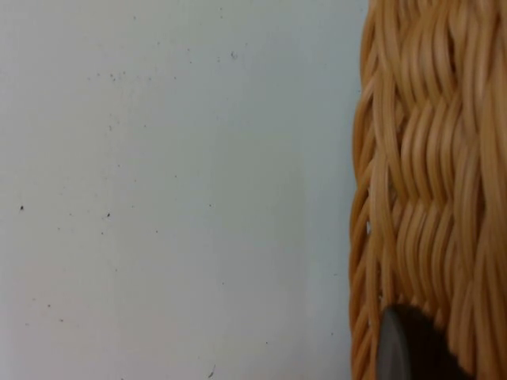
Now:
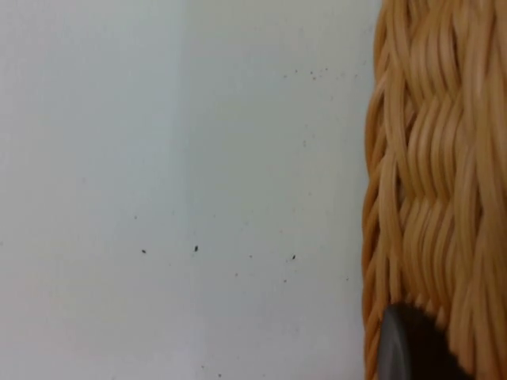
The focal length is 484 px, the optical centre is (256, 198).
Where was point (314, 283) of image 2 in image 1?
[127, 234]
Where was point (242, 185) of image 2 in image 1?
[59, 160]
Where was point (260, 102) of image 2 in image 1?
[70, 97]
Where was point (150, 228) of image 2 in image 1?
out of view
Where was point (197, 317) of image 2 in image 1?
[27, 262]
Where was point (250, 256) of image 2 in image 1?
[70, 215]
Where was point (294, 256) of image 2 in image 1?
[109, 214]
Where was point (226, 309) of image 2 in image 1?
[52, 255]
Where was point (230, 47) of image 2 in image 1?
[41, 57]
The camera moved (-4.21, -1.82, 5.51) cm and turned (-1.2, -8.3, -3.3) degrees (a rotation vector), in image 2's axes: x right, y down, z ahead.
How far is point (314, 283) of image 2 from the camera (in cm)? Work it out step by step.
Match in image 1: (127, 234)
Lens distortion: small
Without the rotation = (127, 234) rotated by (1.2, 8.3, 3.3) degrees = (198, 218)
Shift in x = 198 - 314 = -116 px
Pixels from centre = 198 - 256 = -58 px
Depth = (focal length * move right - pixels from centre * move ahead) / shift = (484 * (-4.21) - (-58) * 5.51) / (-116) = (-2037.64 - (-319.58)) / (-116) = -1718.06 / (-116) = 14.8 cm
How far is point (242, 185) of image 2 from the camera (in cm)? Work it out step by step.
Match in image 1: (59, 160)
Lens distortion: small
Without the rotation = (59, 160) rotated by (1.2, 8.3, 3.3) degrees = (139, 143)
Shift in x = 139 - 242 = -103 px
Pixels from centre = 139 - 256 = -117 px
Depth = (focal length * move right - pixels from centre * move ahead) / shift = (484 * (-4.21) - (-117) * 5.51) / (-103) = (-2037.64 - (-644.67)) / (-103) = -1392.97 / (-103) = 13.5 cm
